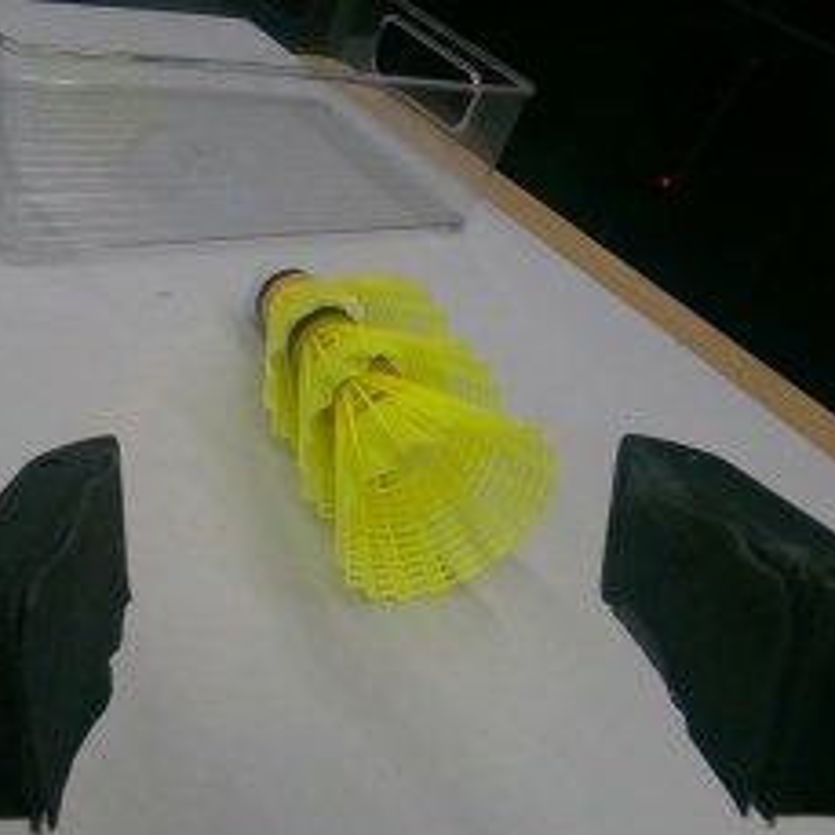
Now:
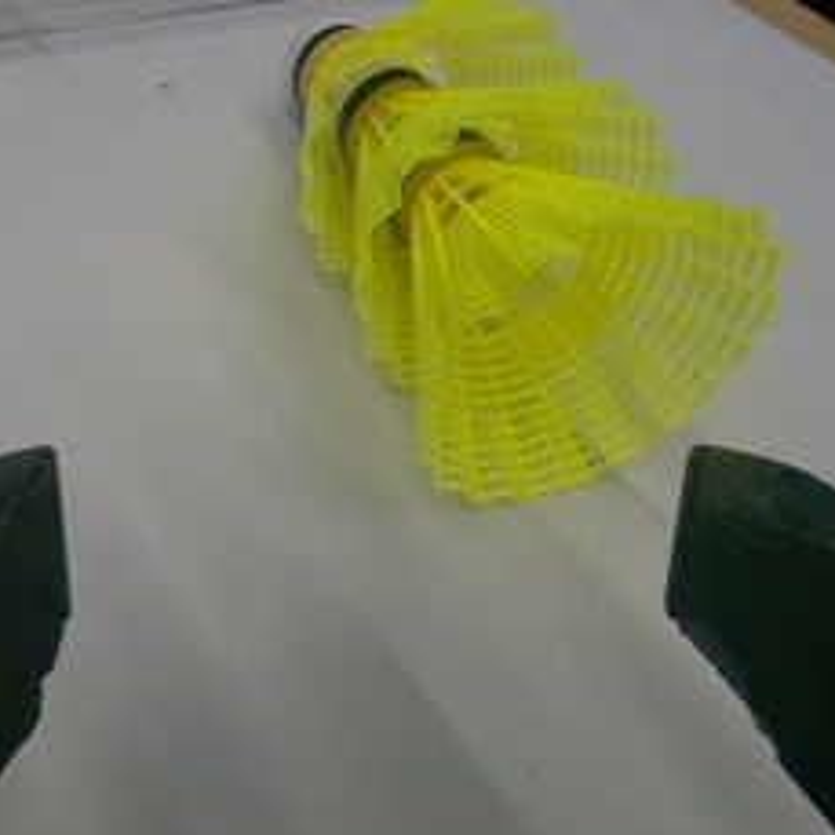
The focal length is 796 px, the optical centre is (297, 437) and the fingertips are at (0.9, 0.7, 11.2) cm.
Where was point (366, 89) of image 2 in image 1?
[310, 317]
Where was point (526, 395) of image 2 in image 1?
[407, 529]
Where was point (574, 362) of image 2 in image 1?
[439, 510]
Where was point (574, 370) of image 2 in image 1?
[439, 514]
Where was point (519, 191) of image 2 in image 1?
[405, 399]
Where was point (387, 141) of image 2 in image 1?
[323, 356]
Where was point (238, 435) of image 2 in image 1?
[212, 543]
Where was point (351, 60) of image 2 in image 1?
[301, 295]
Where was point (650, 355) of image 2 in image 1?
[487, 507]
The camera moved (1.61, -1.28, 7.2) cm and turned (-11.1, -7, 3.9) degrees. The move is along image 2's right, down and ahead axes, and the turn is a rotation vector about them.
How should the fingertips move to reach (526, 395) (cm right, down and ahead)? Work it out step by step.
Same point in image 1: (407, 529)
Lens distortion: small
Without the rotation = (407, 529) rotated by (11.1, 7, -3.9) degrees = (509, 363)
Parallax in y = 363 - 395 = -32 px
Pixels from centre = 363 - 437 = -74 px
Depth = (focal length * move down - pixels from centre * move ahead) / parallax = (796 * (-1.28) - (-74) * 7.2) / (-32) = (-1018.88 - (-532.8)) / (-32) = -486.08 / (-32) = 15.2 cm
Right of the camera = (x - centre x) * depth / focal length = (526 - 297) * 15.2 / 796 = 4.4 cm
Down from the camera = (y - centre y) * depth / focal length = (395 - 437) * 15.2 / 796 = -0.8 cm
From the fingertips = (right, down, depth) - fingertips = (4.4, -0.8, 15.2) - (0.9, 0.7, 11.2) = (3.5, -1.5, 4.0) cm
Between the fingers? no
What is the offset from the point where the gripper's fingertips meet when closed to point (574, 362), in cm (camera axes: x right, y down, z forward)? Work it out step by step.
Same point in image 1: (439, 510)
Lens distortion: small
Without the rotation = (439, 510) rotated by (11.1, 7, -3.9) degrees = (542, 342)
Parallax in x = 542 - 574 = -32 px
Pixels from centre = 542 - 297 = 245 px
Depth = (focal length * move right - pixels from centre * move ahead) / parallax = (796 * 1.61 - 245 * 7.2) / (-32) = (1281.56 - 1764) / (-32) = -482.44 / (-32) = 15.1 cm
Right of the camera = (x - centre x) * depth / focal length = (574 - 297) * 15.1 / 796 = 5.3 cm
Down from the camera = (y - centre y) * depth / focal length = (362 - 437) * 15.1 / 796 = -1.4 cm
From the fingertips = (right, down, depth) - fingertips = (5.3, -1.4, 15.1) - (0.9, 0.7, 11.2) = (4.4, -2.1, 3.9) cm
Between the fingers? no
